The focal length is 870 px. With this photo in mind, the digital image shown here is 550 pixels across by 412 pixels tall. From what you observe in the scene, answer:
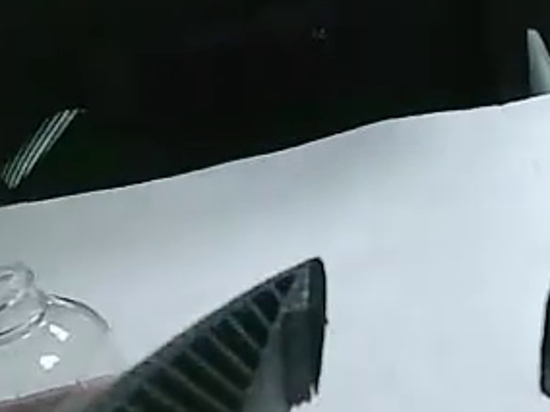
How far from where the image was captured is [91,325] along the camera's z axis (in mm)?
249

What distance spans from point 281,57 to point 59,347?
0.41m

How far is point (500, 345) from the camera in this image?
13.23 inches

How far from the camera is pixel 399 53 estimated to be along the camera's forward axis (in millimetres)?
614

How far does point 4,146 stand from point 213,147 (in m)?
0.15

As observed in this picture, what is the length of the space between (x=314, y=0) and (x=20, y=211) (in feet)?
0.76

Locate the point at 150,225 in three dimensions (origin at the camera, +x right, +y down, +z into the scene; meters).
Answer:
(-0.065, 0.010, 0.475)

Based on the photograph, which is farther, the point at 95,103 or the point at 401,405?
the point at 95,103

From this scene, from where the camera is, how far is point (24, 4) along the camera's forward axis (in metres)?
0.59

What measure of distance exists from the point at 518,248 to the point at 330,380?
0.342 feet

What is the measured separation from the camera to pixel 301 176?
479 mm

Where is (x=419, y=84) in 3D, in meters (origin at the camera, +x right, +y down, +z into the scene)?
(0.105, -0.089, 0.630)

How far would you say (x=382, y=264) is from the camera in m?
0.40

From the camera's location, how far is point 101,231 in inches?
18.91

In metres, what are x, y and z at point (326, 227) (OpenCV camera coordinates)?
(0.025, 0.011, 0.433)

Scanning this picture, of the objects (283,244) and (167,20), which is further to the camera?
(167,20)

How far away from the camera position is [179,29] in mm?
604

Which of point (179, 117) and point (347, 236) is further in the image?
point (179, 117)

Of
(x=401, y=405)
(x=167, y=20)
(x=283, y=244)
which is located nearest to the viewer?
(x=401, y=405)

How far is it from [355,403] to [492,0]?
0.35 meters

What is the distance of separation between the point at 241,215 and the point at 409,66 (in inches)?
8.81

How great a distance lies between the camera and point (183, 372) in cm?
11.0

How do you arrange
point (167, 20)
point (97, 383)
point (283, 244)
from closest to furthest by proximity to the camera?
1. point (97, 383)
2. point (283, 244)
3. point (167, 20)
